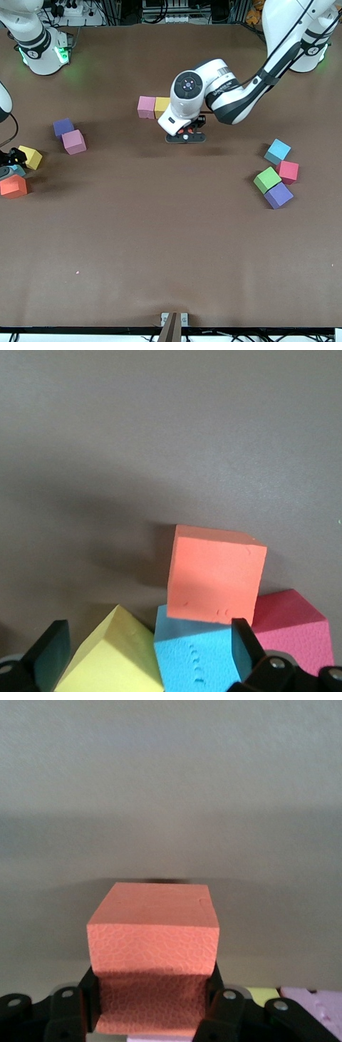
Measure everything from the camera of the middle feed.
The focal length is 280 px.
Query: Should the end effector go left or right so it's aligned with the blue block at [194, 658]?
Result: right
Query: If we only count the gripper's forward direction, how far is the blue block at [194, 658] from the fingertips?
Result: 2.8 centimetres
